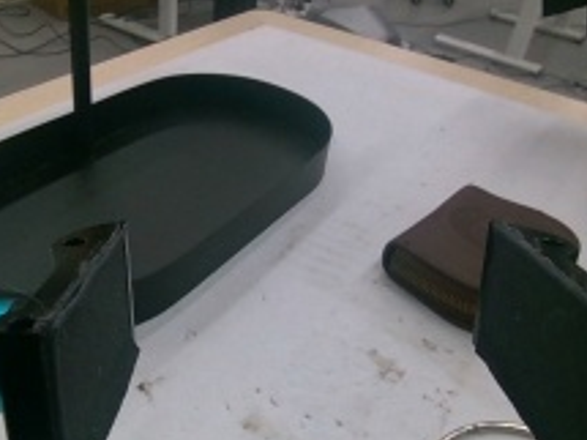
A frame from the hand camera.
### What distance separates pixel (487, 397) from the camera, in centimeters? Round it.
About 28 cm

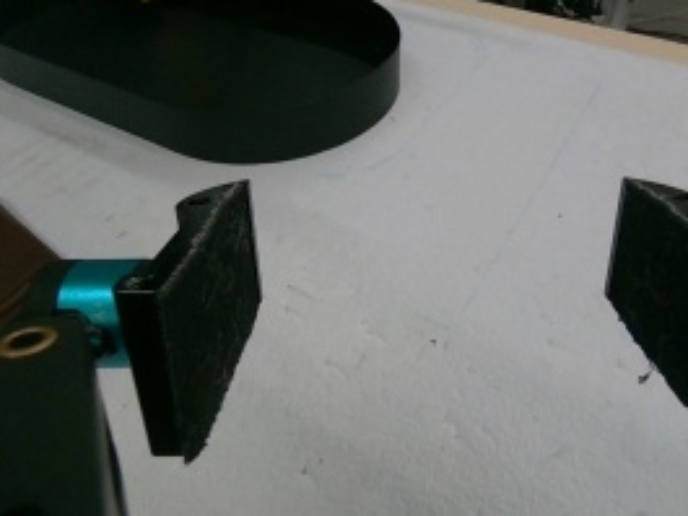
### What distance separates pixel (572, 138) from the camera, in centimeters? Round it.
About 28 cm

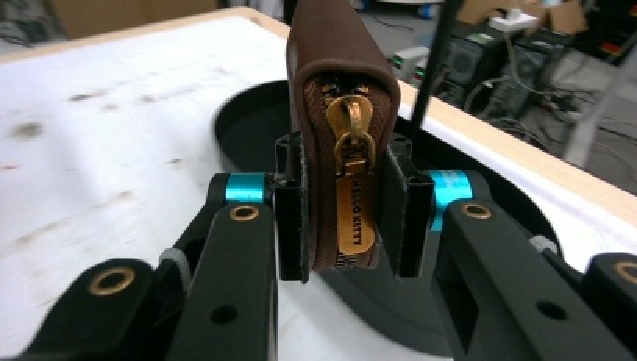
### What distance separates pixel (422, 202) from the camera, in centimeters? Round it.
About 8 cm

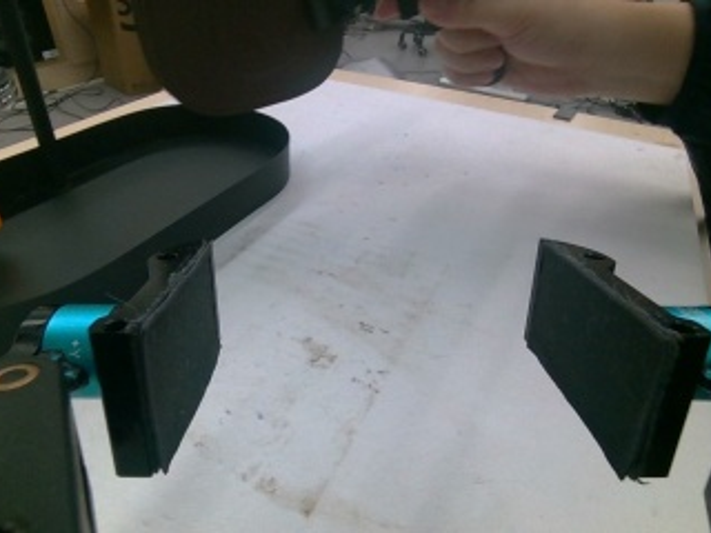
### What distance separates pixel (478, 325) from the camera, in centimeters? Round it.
About 26 cm

